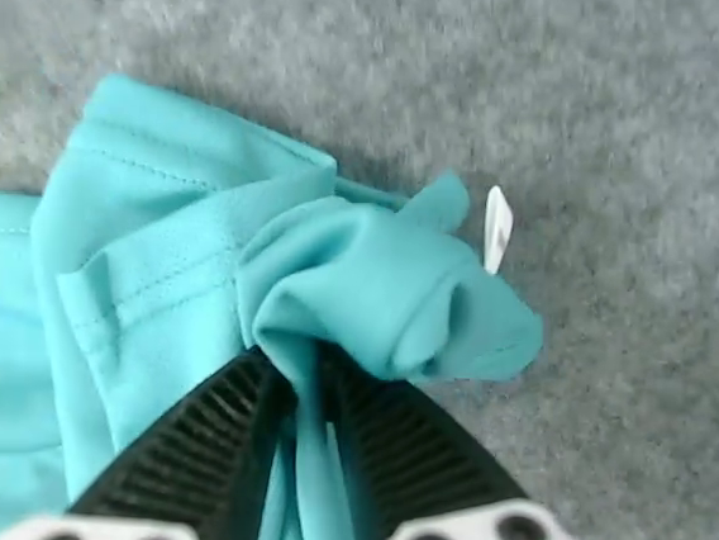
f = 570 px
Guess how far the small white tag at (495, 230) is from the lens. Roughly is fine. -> 14 cm.
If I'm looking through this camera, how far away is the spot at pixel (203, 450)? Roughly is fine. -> 9 cm.
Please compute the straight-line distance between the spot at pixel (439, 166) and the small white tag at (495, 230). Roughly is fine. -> 2 cm.
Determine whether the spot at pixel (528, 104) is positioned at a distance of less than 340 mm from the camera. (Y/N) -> Y.
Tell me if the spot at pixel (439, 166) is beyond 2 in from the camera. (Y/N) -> Y.
